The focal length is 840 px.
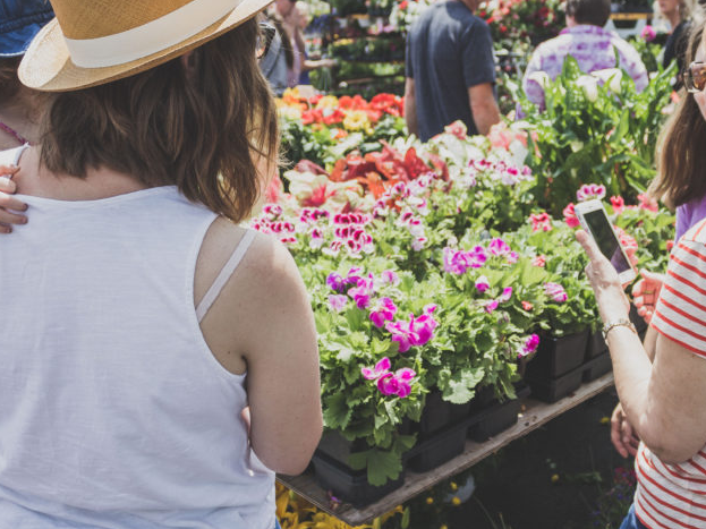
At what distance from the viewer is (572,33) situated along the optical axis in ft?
14.6

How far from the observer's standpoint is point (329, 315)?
77.5 inches

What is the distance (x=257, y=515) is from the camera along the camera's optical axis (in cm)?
124

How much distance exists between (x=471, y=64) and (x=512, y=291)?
2333 millimetres

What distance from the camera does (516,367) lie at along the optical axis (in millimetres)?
2084

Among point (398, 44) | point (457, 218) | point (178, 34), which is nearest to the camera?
point (178, 34)

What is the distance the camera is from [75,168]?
1074 mm

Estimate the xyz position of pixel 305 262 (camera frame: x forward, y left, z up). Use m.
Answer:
(2.43, 0.13, 0.01)

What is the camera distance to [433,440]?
2.02m

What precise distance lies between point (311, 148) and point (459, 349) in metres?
2.18

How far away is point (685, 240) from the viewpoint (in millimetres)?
1236

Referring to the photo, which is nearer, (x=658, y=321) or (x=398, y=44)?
(x=658, y=321)

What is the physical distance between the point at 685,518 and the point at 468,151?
2020mm

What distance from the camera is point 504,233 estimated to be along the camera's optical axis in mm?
2811

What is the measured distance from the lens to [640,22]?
1147 centimetres

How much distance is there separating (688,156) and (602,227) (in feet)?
0.78

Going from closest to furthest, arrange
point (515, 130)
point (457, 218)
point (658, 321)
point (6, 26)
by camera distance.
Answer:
point (658, 321) → point (6, 26) → point (457, 218) → point (515, 130)

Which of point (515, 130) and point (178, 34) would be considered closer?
point (178, 34)

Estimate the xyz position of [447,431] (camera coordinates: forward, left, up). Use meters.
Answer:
(2.05, -0.23, -0.41)

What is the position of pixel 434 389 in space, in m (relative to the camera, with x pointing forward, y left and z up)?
(2.00, -0.20, -0.30)

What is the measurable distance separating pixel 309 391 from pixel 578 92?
227cm

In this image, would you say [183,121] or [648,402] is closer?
[183,121]

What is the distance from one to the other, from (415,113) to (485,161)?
1771 millimetres
